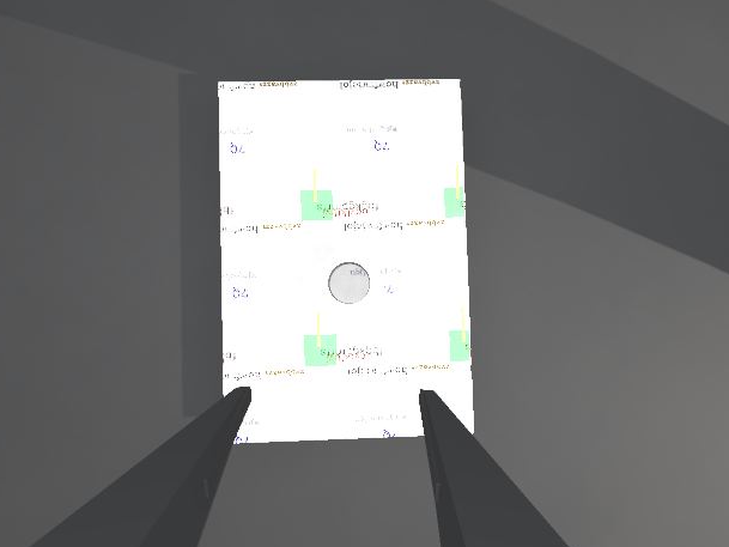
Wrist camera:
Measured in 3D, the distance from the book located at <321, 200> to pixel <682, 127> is 10 inches.
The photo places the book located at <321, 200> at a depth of 11 inches.
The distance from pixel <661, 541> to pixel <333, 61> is 16 inches.
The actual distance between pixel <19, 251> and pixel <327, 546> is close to 11 inches.
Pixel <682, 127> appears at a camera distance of 12 inches.
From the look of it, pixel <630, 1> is 13 inches from the camera.
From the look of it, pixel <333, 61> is 12 inches from the camera.
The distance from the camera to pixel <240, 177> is 11 inches.
